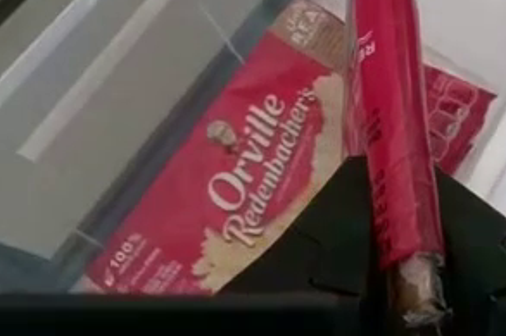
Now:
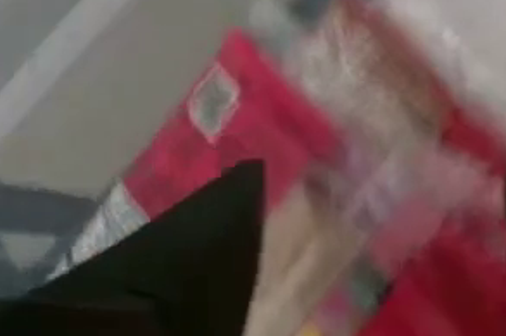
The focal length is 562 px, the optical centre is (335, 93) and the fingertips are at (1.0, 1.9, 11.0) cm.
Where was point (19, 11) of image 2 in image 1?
[100, 20]
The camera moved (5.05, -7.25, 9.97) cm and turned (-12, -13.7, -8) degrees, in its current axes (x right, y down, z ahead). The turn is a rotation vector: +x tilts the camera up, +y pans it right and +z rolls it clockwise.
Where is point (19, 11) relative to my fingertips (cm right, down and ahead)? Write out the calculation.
Same point in image 1: (100, 20)
Lens distortion: small
With the camera's turn undone = (100, 20) rotated by (12, 13.7, 8) degrees = (258, -119)
Disparity in x = 258 − 19 = 239 px
Pixels from centre = 258 − 335 = -77 px
Depth = (focal length × move right − pixels from centre × move ahead) ÷ disparity = (562 × 5.05 − (-77) × 9.97) ÷ 239 = (2838.1 − (-767.69)) ÷ 239 = 3605.79 ÷ 239 = 15.1 cm
Right of the camera = (x − centre x) × depth ÷ focal length = (19 − 335) × 15.1 ÷ 562 = -8.5 cm
Down from the camera = (y − centre y) × depth ÷ focal length = (11 − 93) × 15.1 ÷ 562 = -2.2 cm
From the fingertips = (right, down, depth) − fingertips = (-8.5, -2.2, 15.1) − (1.0, 1.9, 11.0) = (-9.5, -4.1, 4.1) cm
Between the fingers? no
